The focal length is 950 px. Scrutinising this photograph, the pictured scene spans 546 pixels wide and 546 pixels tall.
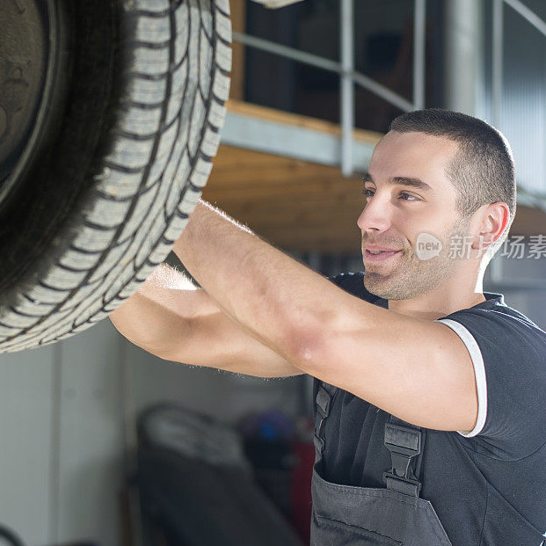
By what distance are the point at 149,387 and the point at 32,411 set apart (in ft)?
3.15

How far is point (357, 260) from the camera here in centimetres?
699

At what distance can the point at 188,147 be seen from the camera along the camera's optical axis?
898 millimetres

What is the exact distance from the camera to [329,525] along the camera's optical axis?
4.36 feet

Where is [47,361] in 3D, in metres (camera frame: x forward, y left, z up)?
(5.36, 1.27, -0.50)

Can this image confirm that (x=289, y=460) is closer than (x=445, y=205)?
No

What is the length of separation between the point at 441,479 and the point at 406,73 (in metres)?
5.12

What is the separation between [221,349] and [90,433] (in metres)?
4.40

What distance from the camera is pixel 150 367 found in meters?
6.11

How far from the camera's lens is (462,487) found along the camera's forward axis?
4.13 ft

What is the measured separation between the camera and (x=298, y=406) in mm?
7077

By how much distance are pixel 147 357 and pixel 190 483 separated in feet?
3.41

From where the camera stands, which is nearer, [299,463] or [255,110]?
[255,110]

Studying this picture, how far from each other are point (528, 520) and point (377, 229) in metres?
0.44

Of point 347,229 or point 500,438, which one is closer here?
point 500,438

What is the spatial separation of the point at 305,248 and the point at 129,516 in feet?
7.36

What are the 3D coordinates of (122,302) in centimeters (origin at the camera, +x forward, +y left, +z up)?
(98, 16, -3)

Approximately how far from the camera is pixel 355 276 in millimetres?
1595

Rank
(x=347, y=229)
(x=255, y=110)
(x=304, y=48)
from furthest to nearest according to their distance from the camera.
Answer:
(x=304, y=48), (x=347, y=229), (x=255, y=110)

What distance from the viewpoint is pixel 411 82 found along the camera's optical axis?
6059 millimetres

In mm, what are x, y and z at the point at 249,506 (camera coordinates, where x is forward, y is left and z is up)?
(5252, 131, -1282)

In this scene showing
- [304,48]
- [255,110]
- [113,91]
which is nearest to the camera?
[113,91]

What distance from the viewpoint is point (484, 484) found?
49.8 inches
